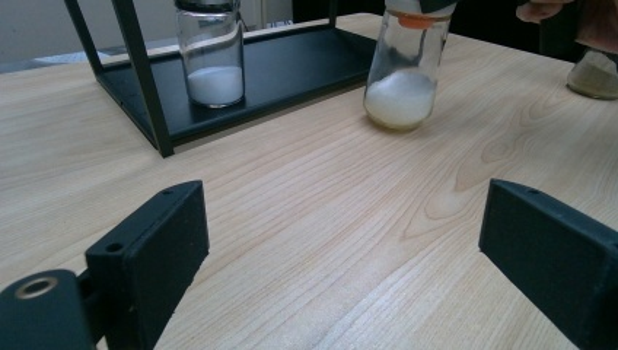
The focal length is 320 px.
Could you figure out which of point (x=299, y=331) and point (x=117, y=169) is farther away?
Point (x=117, y=169), I'd say.
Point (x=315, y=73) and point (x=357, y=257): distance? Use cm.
Close to 27.5cm.
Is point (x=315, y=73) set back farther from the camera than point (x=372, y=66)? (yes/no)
yes
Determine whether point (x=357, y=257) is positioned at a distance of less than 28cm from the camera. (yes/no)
yes
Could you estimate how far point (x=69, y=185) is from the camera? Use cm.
Around 22.9cm.
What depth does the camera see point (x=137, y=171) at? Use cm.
That's 24.7cm.
